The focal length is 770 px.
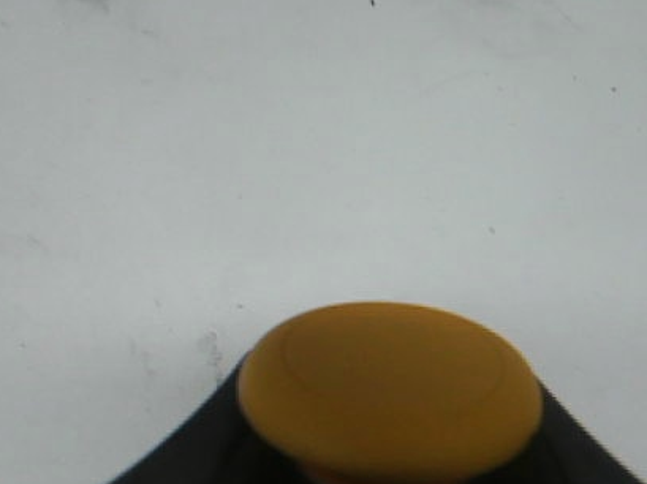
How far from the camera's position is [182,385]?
236mm

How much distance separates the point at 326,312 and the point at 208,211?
13.7 cm

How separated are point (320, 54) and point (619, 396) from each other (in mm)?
146

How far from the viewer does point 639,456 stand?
0.234 metres

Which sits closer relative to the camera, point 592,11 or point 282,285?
point 282,285

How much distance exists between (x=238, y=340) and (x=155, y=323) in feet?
0.082

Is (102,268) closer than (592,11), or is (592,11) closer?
(102,268)

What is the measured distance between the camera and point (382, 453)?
0.287ft

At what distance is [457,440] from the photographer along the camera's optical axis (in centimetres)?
8.9

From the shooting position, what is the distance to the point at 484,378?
0.329 feet

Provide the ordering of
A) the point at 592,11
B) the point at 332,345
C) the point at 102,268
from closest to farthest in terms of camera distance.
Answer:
the point at 332,345, the point at 102,268, the point at 592,11

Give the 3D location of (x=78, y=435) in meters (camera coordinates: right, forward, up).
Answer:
(-0.070, 0.232, -0.056)

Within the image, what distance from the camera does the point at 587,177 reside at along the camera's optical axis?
0.252m

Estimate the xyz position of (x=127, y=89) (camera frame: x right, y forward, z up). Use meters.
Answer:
(-0.061, 0.253, 0.048)

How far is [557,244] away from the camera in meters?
0.247

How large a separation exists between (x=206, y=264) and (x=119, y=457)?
6.1 centimetres

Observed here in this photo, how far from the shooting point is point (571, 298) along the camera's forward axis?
243 mm

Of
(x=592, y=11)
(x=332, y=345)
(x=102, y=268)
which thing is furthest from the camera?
(x=592, y=11)

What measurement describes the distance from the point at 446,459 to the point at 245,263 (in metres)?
0.161

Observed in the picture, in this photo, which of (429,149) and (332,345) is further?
(429,149)

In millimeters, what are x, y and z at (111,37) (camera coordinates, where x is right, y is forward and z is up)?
(-67, 256, 65)

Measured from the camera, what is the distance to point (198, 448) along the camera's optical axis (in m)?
0.092

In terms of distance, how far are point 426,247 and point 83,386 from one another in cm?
11.1
